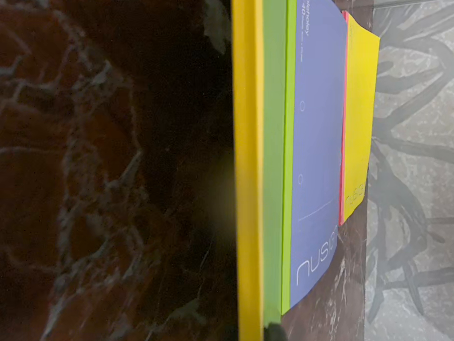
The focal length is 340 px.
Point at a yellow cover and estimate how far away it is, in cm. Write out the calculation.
Position in the image: (362, 41)
Edges: (358, 204), (362, 26)
Size in the image = √((362 − 358)² + (204 − 26)²) = 178 px
Actual size ≈ 21.0 cm
Depth = focal length × actual size ÷ size in the image = 340 × 21.0 ÷ 178 = 40.1 cm
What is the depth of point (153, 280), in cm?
12.5
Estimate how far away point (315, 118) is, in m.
0.25
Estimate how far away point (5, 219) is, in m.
0.08
